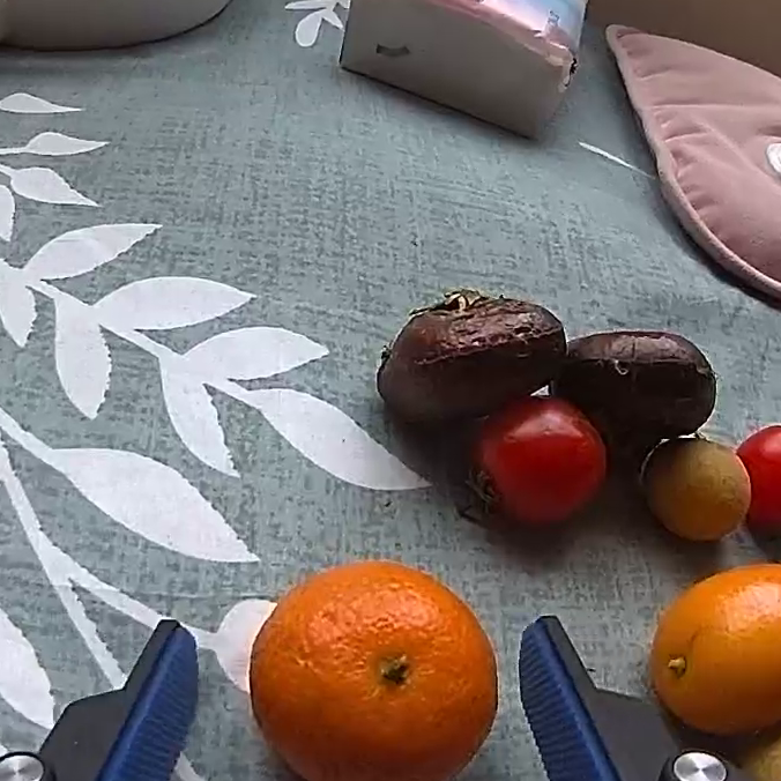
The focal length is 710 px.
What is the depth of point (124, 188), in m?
0.189
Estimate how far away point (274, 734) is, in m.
0.102
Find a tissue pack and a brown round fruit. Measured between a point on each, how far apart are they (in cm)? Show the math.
Tissue pack: at (452, 19), depth ≈ 24.0 cm
Brown round fruit: at (470, 352), depth ≈ 14.4 cm
Difference in the image plane ≈ 14.9 cm
Depth difference = 24.0 − 14.4 = 9.6 cm
Distance = √(difference in the image plane² + depth difference²) = √(14.9² + 9.6²) = 17.7 cm
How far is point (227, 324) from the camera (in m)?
0.169
